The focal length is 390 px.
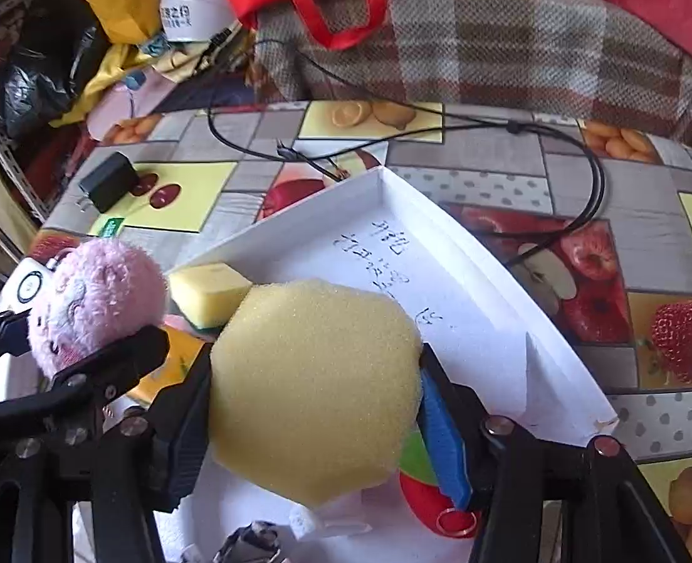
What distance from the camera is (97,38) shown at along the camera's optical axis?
0.55 meters

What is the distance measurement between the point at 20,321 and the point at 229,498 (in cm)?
15.8

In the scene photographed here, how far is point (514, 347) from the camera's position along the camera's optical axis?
0.23m

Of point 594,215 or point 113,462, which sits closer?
point 113,462

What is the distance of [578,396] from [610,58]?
0.41m

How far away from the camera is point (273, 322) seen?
0.10 meters

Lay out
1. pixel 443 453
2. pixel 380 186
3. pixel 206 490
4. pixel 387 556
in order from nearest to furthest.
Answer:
pixel 443 453, pixel 387 556, pixel 206 490, pixel 380 186

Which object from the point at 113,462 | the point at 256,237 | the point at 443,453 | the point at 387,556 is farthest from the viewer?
the point at 256,237

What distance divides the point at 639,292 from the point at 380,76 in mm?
430

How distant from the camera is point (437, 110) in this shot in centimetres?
38.6

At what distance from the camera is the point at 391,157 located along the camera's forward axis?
36.0cm

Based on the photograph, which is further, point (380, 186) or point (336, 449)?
point (380, 186)

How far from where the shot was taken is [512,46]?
388mm

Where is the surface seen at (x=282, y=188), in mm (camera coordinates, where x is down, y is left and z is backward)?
(-87, 60, -354)

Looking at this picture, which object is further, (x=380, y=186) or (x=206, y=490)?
(x=380, y=186)

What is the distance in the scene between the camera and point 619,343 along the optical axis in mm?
225

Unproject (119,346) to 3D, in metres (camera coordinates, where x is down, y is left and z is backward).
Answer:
(0.025, 0.082, -0.122)

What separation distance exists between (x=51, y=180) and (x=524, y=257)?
111.7 cm

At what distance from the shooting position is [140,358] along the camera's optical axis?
0.13 metres

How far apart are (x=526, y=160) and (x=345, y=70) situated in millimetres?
304

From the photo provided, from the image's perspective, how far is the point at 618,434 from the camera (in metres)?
0.19

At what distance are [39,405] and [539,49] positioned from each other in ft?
1.83

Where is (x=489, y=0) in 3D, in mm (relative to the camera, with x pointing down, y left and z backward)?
(-330, -182, -349)
